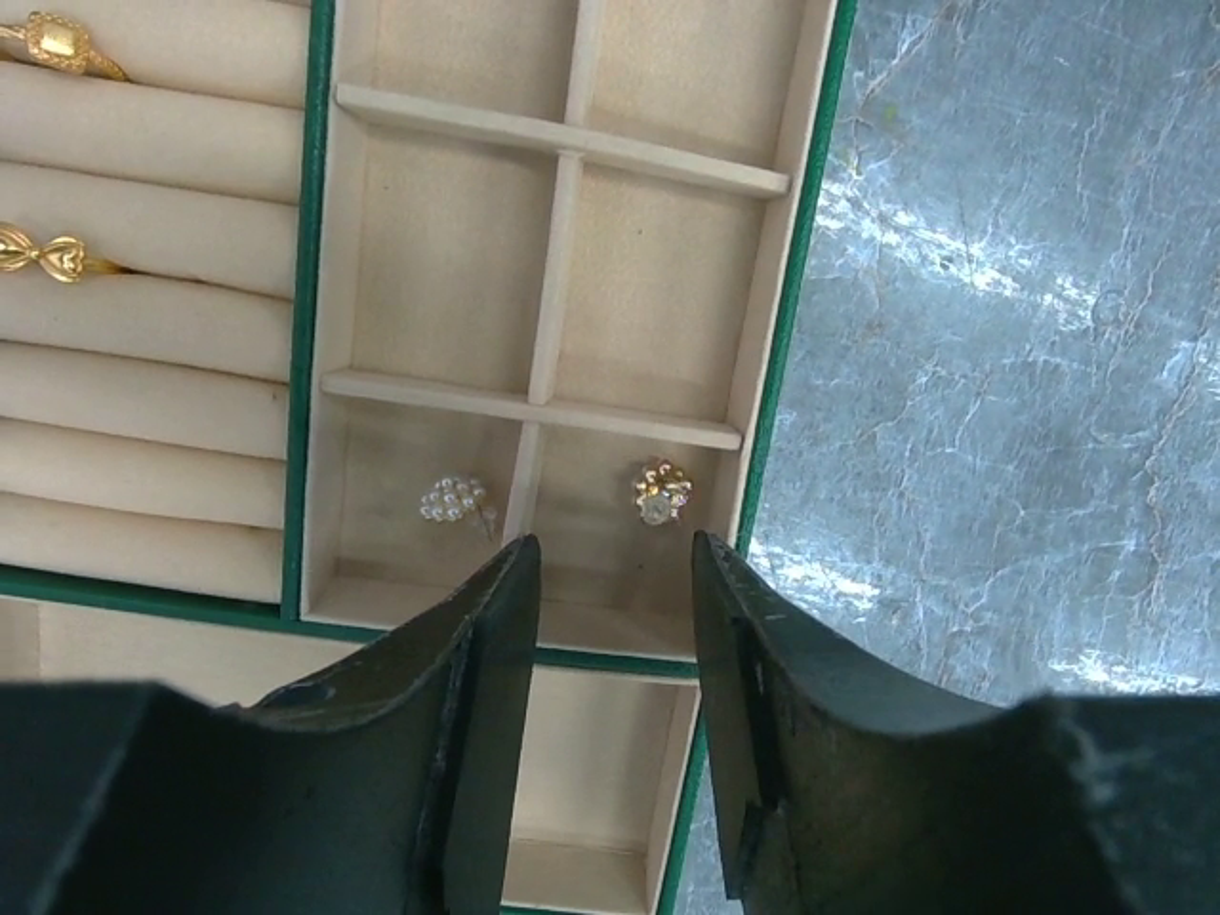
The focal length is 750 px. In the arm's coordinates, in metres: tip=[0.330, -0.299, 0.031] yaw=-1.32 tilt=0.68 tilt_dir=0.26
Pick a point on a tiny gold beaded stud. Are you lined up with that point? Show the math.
Tiny gold beaded stud: pixel (662, 487)
Where the gripper would land if lowered straight down: (614, 531)
Error right in the image ≈ 0.010 m
Error up in the image ≈ 0.011 m
Image right, in the arm's axes = (cos(yaw), sin(yaw)) = (cos(-1.32), sin(-1.32)) = (0.248, -0.969)
Image up, in the arm's axes = (-sin(yaw), cos(yaw)) = (0.969, 0.248)
Move = error right × image right + error up × image up = 0.010 × (0.248, -0.969) + 0.011 × (0.969, 0.248) = (0.013, -0.007) m
Goal = tip + move = (0.330, -0.299) + (0.013, -0.007) = (0.343, -0.306) m
Length of the move = √(0.013² + (-0.007)²) = 0.015 m
Lined up (within 0.02 m)? 0.015 < 0.02, so yes
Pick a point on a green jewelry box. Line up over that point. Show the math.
Green jewelry box: pixel (561, 191)
Where the gripper would land if lowered straight down: (614, 531)
Error right in the image ≈ -0.009 m
Error up in the image ≈ 0.069 m
Image right, in the arm's axes = (cos(yaw), sin(yaw)) = (cos(-1.32), sin(-1.32)) = (0.248, -0.969)
Image up, in the arm's axes = (-sin(yaw), cos(yaw)) = (0.969, 0.248)
Move = error right × image right + error up × image up = -0.009 × (0.248, -0.969) + 0.069 × (0.969, 0.248) = (0.065, 0.026) m
Goal = tip + move = (0.330, -0.299) + (0.065, 0.026) = (0.395, -0.273) m
Length of the move = √(0.065² + 0.026²) = 0.070 m
Lined up before moving (within 0.02 m)? 0.070 ≥ 0.02, so no
